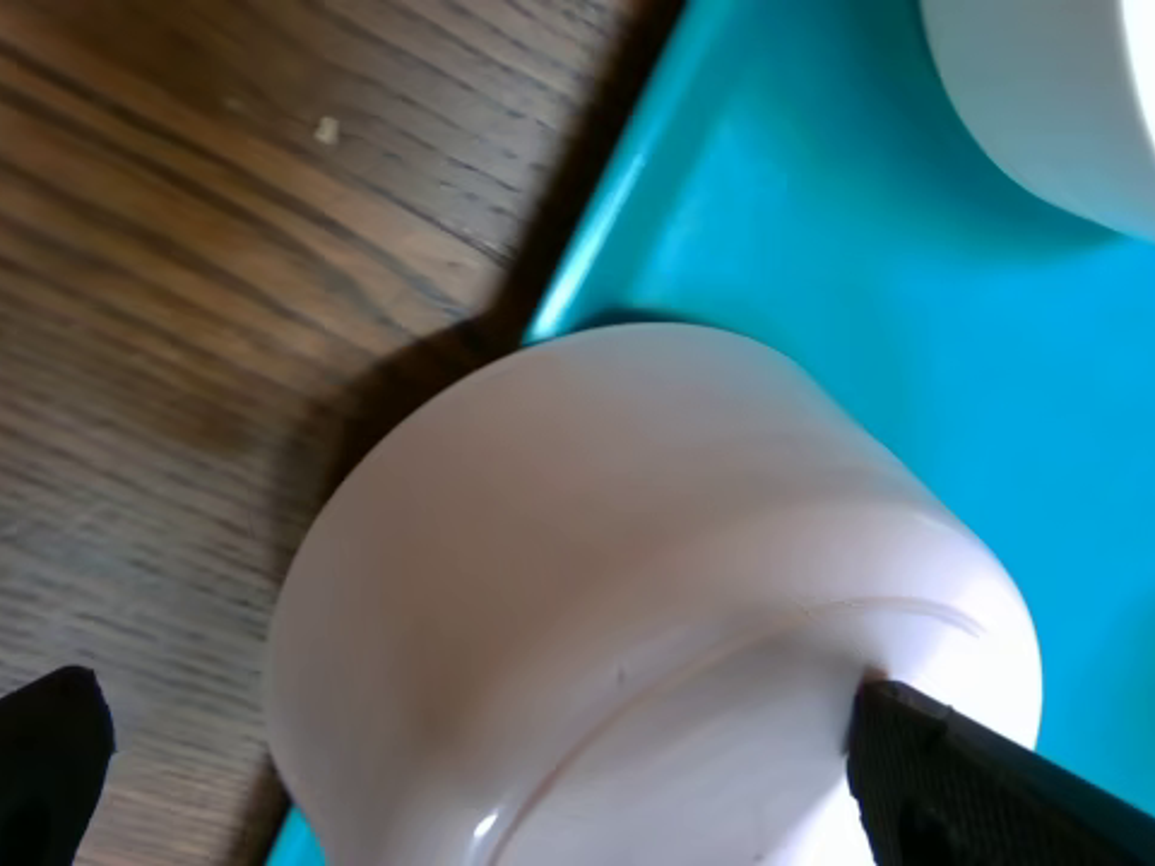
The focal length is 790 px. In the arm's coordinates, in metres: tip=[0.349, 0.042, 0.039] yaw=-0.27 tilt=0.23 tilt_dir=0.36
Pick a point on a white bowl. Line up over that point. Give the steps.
White bowl: at (626, 556)
Going straight down, the gripper lands at: (474, 711)
Offset right in the image ≈ 0.014 m
Offset up in the image ≈ 0.025 m
Image right, in the arm's axes = (cos(yaw), sin(yaw)) = (cos(-0.27), sin(-0.27)) = (0.964, -0.267)
Image up, in the arm's axes = (-sin(yaw), cos(yaw)) = (0.267, 0.964)
Move = offset right × image right + offset up × image up = 0.014 × (0.964, -0.267) + 0.025 × (0.267, 0.964) = (0.020, 0.020) m
Goal = tip + move = (0.349, 0.042) + (0.020, 0.020) = (0.369, 0.062) m
Distance to move = √(0.020² + 0.020²) = 0.028 m
Already lined up (within 0.02 m)? 0.028 ≥ 0.02, so no
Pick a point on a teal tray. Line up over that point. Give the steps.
Teal tray: at (807, 220)
Going straight down, the gripper lands at: (474, 711)
Offset right in the image ≈ 0.063 m
Offset up in the image ≈ 0.056 m
Image right, in the arm's axes = (cos(yaw), sin(yaw)) = (cos(-0.27), sin(-0.27)) = (0.964, -0.267)
Image up, in the arm's axes = (-sin(yaw), cos(yaw)) = (0.267, 0.964)
Move = offset right × image right + offset up × image up = 0.063 × (0.964, -0.267) + 0.056 × (0.267, 0.964) = (0.076, 0.037) m
Goal = tip + move = (0.349, 0.042) + (0.076, 0.037) = (0.425, 0.079) m
Distance to move = √(0.076² + 0.037²) = 0.085 m
Already lined up (within 0.02 m)? 0.085 ≥ 0.02, so no
